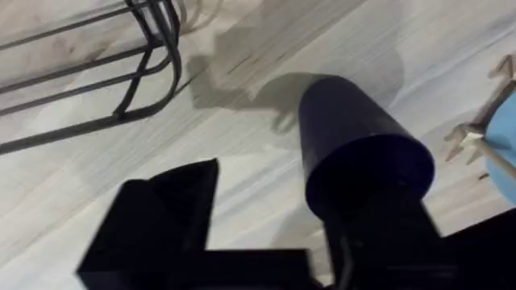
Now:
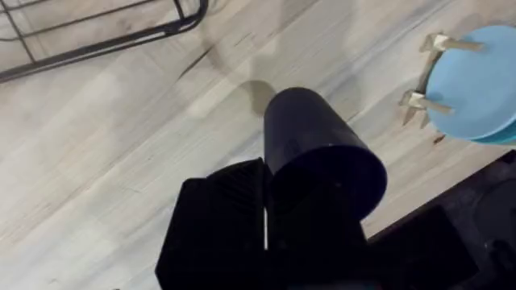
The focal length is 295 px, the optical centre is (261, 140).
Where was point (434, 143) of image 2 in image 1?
[479, 179]
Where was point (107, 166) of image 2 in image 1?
[79, 207]
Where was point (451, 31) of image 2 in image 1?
out of view
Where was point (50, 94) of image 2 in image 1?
out of view
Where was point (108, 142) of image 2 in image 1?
[74, 184]
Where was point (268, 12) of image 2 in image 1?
[277, 26]
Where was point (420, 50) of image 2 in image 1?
[489, 75]
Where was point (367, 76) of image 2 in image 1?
[410, 107]
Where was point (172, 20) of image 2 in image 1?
[135, 39]
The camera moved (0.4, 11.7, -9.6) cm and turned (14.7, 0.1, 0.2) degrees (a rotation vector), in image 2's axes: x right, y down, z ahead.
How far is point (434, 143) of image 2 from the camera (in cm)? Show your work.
In image 1: (479, 179)
Lens distortion: small
With the camera's turn undone = (479, 179) rotated by (-14.7, -0.1, -0.2) degrees = (494, 260)
Parallax in y = 260 − 143 = 117 px
Pixels from centre = 260 − 140 = 120 px
Depth = (focal length × move down − pixels from centre × move ahead) / parallax = (295 × 11.7 − 120 × (-9.6)) / 117 = (3451.5 − (-1152)) / 117 = 4603.5 / 117 = 39.3 cm
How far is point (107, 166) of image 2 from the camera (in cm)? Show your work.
In image 1: (79, 207)
Lens distortion: small
With the camera's turn undone = (79, 207) rotated by (-14.7, -0.1, -0.2) degrees = (60, 294)
Parallax in y = 294 − 166 = 128 px
Pixels from centre = 294 − 140 = 154 px
Depth = (focal length × move down − pixels from centre × move ahead) / parallax = (295 × 11.7 − 154 × (-9.6)) / 128 = (3451.5 − (-1478.4)) / 128 = 4929.9 / 128 = 38.5 cm
